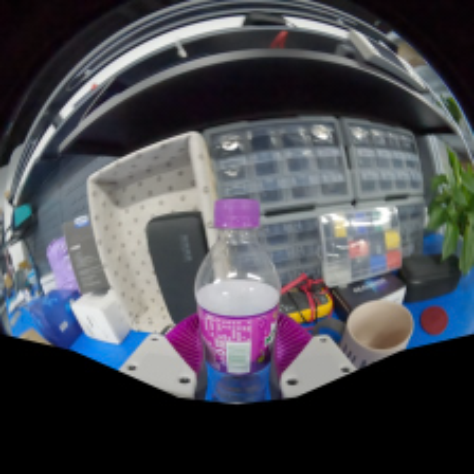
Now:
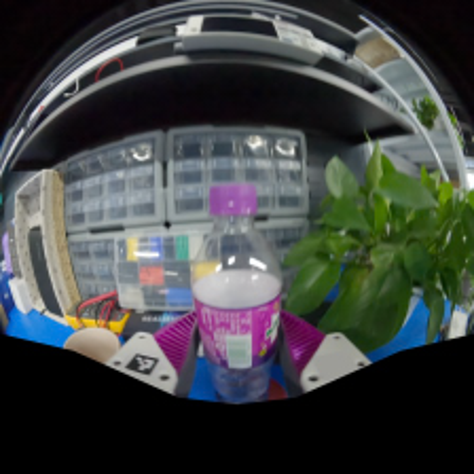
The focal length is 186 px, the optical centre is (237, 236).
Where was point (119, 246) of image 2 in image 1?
[325, 224]
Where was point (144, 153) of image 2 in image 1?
[325, 135]
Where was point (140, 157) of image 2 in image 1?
[322, 138]
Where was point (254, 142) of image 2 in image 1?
[393, 138]
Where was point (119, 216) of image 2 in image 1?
[312, 195]
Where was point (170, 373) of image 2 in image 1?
on the gripper
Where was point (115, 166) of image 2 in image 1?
[296, 143]
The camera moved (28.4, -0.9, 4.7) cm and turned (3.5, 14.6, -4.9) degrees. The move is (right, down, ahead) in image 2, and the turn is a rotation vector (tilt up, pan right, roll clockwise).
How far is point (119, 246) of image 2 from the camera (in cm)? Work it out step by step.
Same point in image 1: (325, 224)
Lens distortion: too large to triangulate
Depth by eye: about 28.0 cm
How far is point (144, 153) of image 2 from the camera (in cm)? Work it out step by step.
Same point in image 1: (325, 135)
Lens distortion: too large to triangulate
Depth by eye: about 29.1 cm
